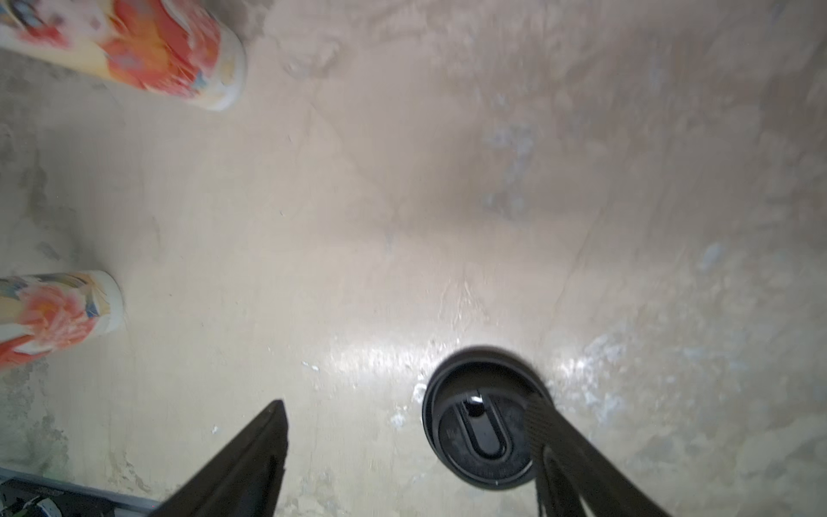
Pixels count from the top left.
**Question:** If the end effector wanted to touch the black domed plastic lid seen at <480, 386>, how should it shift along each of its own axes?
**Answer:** 45 millimetres to the right, 66 millimetres down, 70 millimetres forward.

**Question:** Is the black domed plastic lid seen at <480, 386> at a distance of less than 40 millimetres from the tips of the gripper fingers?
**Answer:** Nope.

